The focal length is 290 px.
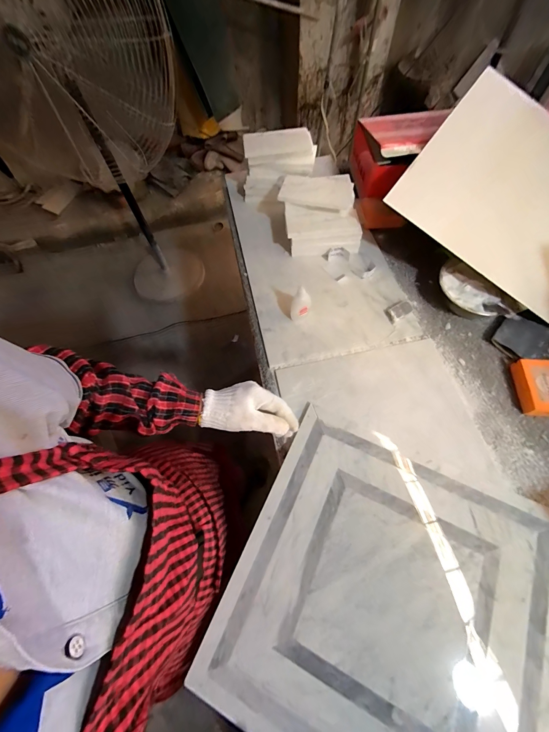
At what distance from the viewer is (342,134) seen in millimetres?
1727

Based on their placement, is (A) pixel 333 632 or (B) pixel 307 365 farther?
(B) pixel 307 365

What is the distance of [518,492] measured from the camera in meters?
0.433

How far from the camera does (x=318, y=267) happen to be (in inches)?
24.54

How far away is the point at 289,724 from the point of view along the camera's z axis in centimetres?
33.4

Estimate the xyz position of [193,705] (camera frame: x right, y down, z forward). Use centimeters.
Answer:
(-27.3, 113.8, 96.9)

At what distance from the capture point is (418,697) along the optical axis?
0.339m

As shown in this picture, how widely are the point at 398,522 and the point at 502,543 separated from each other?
140 millimetres

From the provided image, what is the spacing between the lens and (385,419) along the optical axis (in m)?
0.485

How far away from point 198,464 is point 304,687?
0.319 meters

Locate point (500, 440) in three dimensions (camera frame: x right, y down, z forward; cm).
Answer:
(37.2, 12.2, 47.5)

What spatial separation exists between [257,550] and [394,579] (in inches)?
7.43

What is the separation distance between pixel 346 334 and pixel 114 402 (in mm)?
408

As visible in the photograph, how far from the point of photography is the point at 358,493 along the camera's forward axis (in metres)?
0.433

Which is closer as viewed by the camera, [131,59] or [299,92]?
[131,59]

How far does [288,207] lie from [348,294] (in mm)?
227

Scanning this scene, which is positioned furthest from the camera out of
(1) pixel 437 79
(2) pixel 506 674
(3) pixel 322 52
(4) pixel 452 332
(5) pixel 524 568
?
(1) pixel 437 79

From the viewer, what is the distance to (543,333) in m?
0.524

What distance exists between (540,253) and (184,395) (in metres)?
0.695

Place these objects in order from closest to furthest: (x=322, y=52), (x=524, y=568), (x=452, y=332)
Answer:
(x=524, y=568) → (x=452, y=332) → (x=322, y=52)

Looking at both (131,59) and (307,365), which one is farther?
(131,59)

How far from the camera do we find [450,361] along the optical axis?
536 mm

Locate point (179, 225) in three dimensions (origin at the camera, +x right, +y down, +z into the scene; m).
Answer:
(-0.691, -1.024, 2.109)
